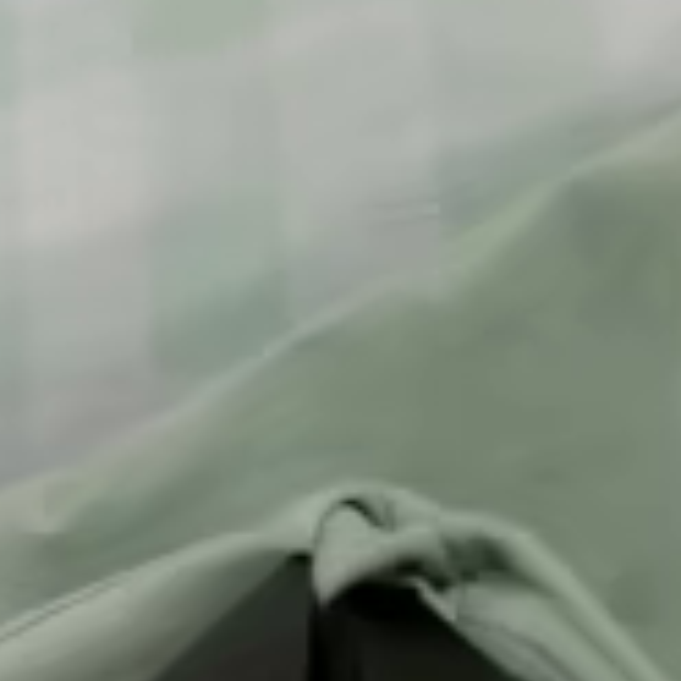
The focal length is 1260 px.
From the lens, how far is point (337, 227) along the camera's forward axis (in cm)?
28.1

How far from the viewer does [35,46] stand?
0.327 m

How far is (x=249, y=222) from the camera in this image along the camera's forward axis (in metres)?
0.292

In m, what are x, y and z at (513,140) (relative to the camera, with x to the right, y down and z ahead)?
(0.036, -0.042, 0.264)

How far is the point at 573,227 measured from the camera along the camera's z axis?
0.246 meters

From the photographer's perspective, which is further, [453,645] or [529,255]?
[529,255]

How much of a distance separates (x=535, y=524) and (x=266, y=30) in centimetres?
13.1

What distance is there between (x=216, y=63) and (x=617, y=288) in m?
0.115

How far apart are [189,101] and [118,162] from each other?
24 mm

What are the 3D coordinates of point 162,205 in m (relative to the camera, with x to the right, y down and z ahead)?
(-0.043, -0.033, 0.303)

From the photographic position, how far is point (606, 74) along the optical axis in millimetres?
256

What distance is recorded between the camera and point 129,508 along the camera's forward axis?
0.945 ft

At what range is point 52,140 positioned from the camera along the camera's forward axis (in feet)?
1.054

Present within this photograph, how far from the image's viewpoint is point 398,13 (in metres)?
0.279

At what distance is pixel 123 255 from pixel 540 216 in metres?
0.109

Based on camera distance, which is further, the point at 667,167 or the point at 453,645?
the point at 667,167

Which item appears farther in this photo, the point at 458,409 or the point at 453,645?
the point at 458,409

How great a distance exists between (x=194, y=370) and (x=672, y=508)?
11.6cm

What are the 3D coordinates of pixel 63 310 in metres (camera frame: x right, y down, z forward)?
(-0.070, -0.008, 0.315)

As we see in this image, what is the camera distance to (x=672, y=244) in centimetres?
23.8

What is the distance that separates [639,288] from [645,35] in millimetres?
52
